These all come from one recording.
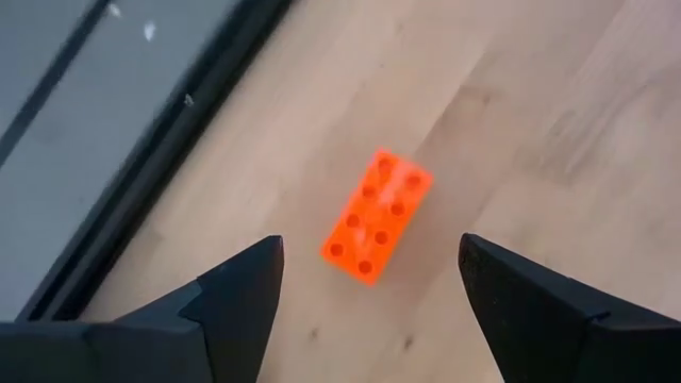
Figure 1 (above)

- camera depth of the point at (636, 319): 6 centimetres
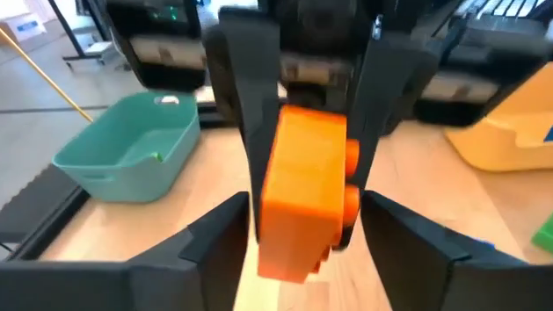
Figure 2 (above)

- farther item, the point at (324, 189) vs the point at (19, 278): the point at (324, 189)
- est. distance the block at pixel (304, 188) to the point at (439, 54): 8 centimetres
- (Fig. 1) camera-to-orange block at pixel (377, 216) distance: 17 centimetres
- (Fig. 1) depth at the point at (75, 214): 22 centimetres
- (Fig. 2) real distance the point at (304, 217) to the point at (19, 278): 5 centimetres
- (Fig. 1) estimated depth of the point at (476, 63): 18 centimetres
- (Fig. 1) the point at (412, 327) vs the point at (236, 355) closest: the point at (236, 355)
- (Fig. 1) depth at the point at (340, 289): 18 centimetres
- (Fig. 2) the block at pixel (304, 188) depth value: 7 centimetres
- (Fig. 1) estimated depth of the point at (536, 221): 17 centimetres
